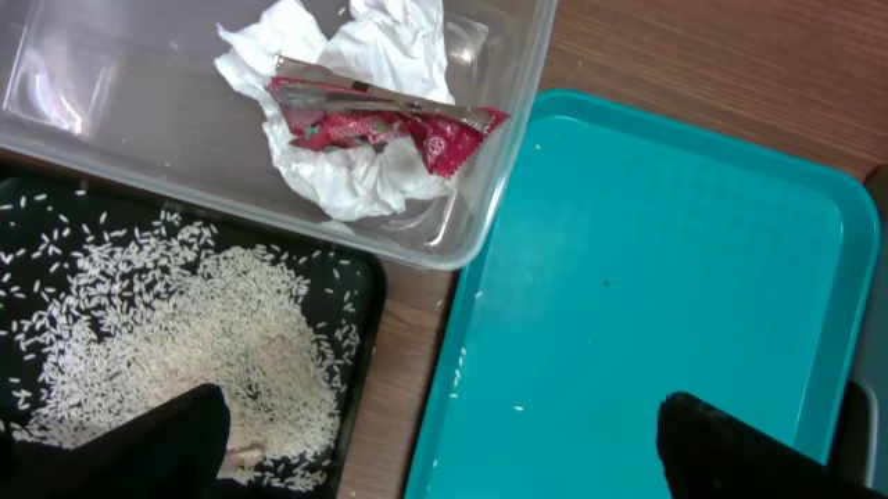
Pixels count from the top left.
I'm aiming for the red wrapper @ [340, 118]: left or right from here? Left.
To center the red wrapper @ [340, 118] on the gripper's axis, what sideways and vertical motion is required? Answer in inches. Left by 2.4 inches; up by 1.0 inches.
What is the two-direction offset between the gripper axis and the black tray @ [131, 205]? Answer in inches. Left by 8.1 inches; down by 1.2 inches.
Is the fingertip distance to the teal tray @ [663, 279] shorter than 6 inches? No.
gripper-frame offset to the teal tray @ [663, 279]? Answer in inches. Right by 6.4 inches; down by 3.7 inches; forward by 8.7 inches.
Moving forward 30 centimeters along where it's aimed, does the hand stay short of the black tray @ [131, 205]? No.
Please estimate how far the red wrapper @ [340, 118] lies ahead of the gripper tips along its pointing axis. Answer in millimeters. 196 millimeters.
